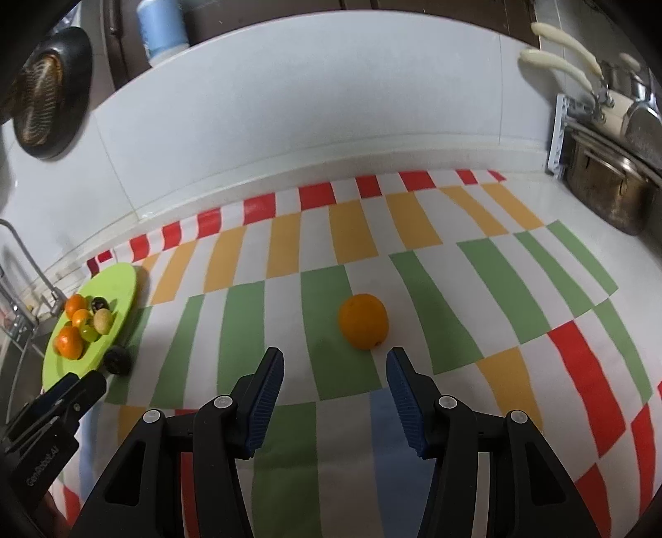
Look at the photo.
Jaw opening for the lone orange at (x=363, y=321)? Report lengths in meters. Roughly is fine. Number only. 0.03
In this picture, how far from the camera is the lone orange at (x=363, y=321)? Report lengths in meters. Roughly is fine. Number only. 0.15
